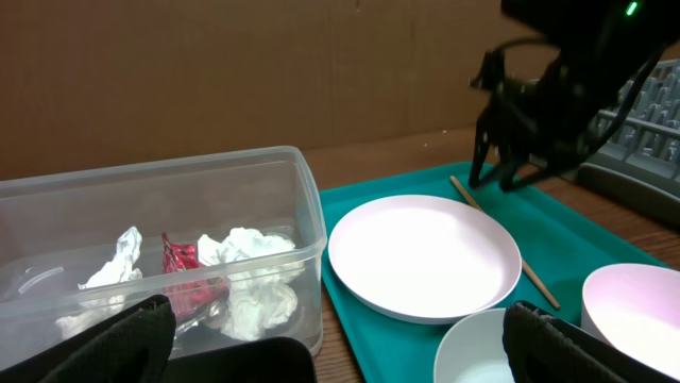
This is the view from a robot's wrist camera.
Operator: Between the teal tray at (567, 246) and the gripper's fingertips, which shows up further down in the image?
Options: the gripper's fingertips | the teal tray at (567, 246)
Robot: the gripper's fingertips
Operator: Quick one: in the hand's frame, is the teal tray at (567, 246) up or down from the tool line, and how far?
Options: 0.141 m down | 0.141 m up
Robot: 0.141 m down
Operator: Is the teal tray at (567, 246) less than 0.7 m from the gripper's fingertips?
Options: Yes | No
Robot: Yes
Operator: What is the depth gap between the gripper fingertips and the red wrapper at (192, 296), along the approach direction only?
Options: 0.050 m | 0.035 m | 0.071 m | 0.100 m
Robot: 0.100 m
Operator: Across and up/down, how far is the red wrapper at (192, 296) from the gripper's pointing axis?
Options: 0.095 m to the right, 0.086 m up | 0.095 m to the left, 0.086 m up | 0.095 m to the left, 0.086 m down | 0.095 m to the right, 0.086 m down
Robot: 0.095 m to the left, 0.086 m down
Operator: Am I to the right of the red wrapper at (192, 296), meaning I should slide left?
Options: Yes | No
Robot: Yes
